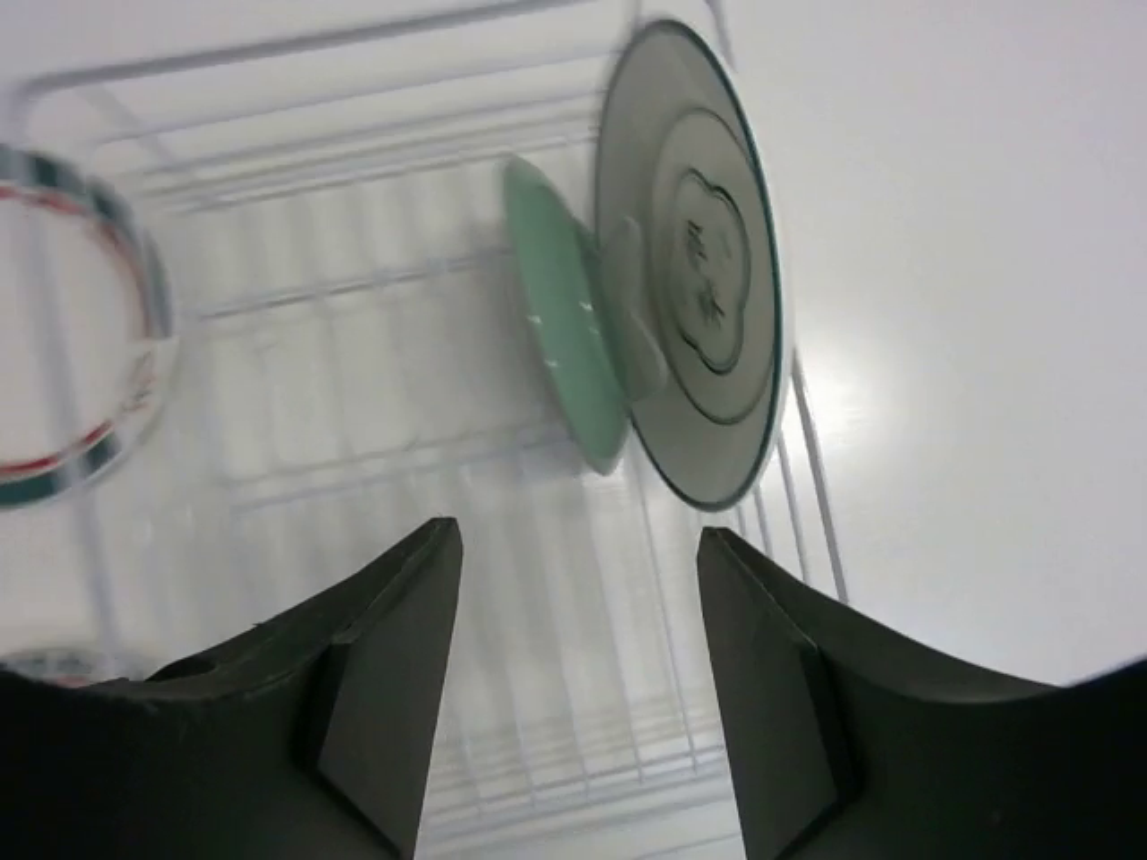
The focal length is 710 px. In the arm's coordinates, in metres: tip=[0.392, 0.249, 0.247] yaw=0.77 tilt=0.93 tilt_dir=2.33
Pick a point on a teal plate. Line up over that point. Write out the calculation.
Teal plate: at (551, 249)
Going straight down, the gripper lands at: (575, 510)
Error right in the picture ≈ -0.009 m
Error up in the picture ≈ 0.107 m
Picture right, in the arm's axes = (cos(yaw), sin(yaw)) = (cos(0.77), sin(0.77)) = (0.718, 0.696)
Picture up, in the arm's axes = (-sin(yaw), cos(yaw)) = (-0.696, 0.718)
Move = error right × picture right + error up × picture up = -0.009 × (0.718, 0.696) + 0.107 × (-0.696, 0.718) = (-0.081, 0.071) m
New position = tip + move = (0.392, 0.249) + (-0.081, 0.071) = (0.311, 0.320) m
Distance to move = √((-0.081)² + 0.071²) = 0.108 m
Lined up before moving (within 0.02 m)? 0.108 ≥ 0.02, so no
